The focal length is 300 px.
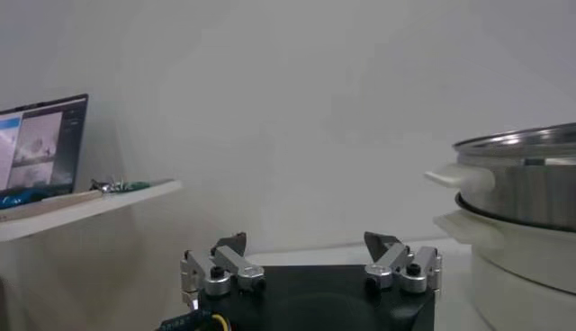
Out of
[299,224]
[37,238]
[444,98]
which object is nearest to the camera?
[444,98]

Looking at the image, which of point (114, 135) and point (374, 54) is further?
point (114, 135)

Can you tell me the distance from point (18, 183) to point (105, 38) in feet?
1.337

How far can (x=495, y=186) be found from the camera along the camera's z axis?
29.1cm

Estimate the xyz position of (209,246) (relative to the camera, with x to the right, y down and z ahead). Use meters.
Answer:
(-0.210, 0.202, 0.761)

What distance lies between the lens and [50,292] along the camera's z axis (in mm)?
880

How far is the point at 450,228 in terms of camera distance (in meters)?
0.338

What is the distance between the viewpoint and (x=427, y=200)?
0.645m

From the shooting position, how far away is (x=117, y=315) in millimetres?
842

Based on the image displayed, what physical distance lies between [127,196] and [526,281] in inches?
21.20

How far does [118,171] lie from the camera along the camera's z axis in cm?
78.2

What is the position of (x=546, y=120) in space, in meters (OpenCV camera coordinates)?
(0.506, -0.093, 0.578)

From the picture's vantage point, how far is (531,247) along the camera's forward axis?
0.271m

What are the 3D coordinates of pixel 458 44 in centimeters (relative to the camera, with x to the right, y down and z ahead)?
(33.9, -25.0, 59.1)

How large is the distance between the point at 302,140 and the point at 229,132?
0.179 metres

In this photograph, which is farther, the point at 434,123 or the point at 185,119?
the point at 185,119

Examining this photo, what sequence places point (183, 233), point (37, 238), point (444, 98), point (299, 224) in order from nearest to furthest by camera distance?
point (444, 98) < point (299, 224) < point (183, 233) < point (37, 238)

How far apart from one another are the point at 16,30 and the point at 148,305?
32.56 inches

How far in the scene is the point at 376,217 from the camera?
2.201 feet

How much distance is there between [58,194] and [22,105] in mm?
370

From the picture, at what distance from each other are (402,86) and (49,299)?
3.777 ft

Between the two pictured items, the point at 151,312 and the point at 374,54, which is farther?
the point at 151,312

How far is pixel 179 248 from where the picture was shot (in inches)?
30.63
